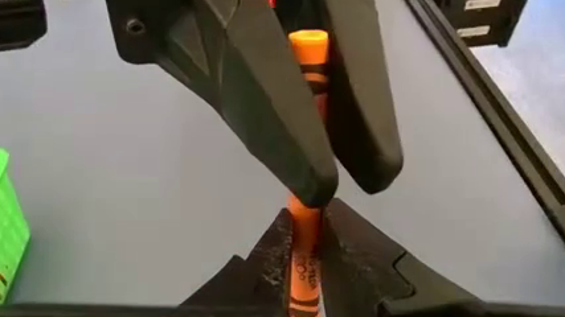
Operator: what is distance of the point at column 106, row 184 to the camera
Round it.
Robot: 26 centimetres.
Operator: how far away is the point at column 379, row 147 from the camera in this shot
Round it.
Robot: 8 centimetres or so.
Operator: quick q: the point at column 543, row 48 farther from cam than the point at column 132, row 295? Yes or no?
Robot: Yes.
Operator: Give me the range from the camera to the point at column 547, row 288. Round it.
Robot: 21 centimetres from the camera.
